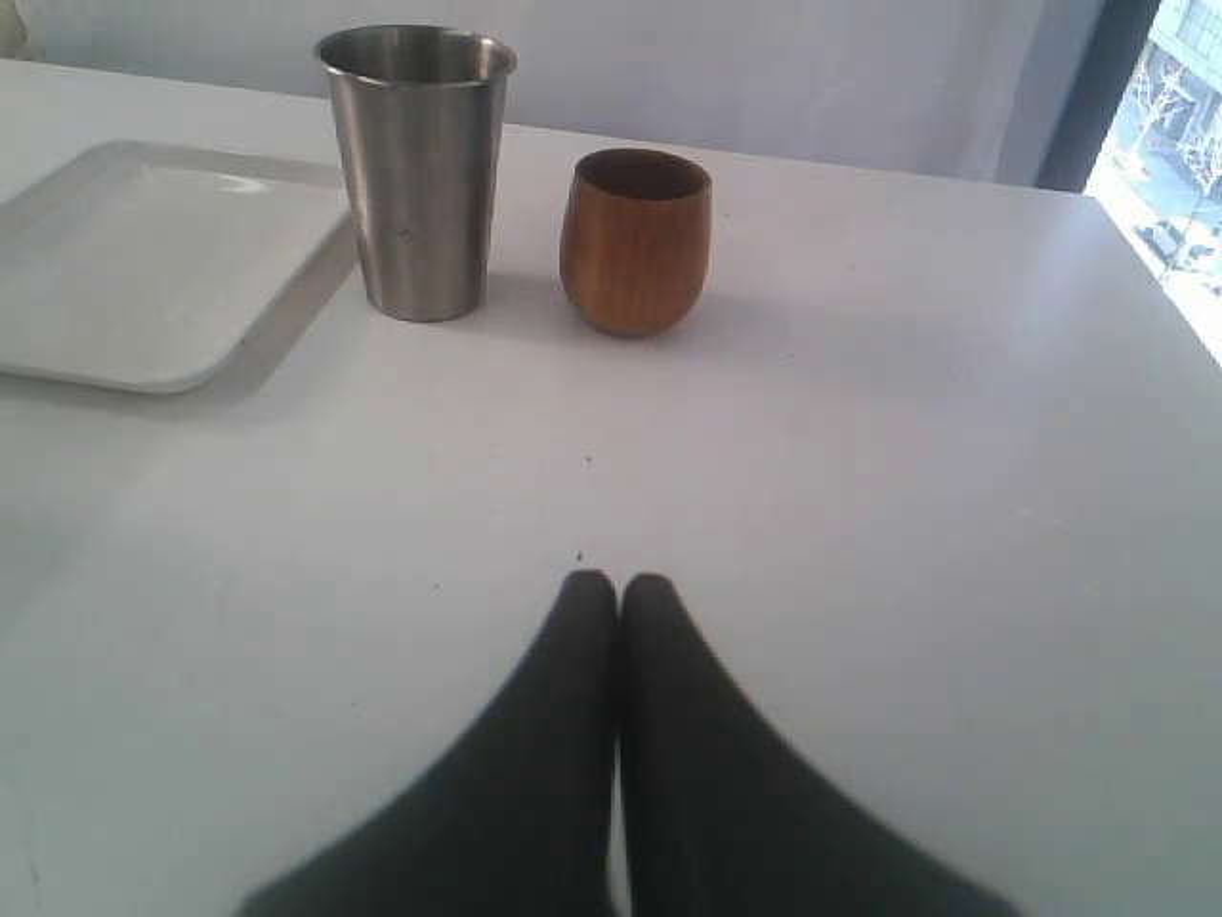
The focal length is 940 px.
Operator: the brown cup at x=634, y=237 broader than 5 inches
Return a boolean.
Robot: False
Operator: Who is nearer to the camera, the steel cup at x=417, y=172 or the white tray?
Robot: The steel cup
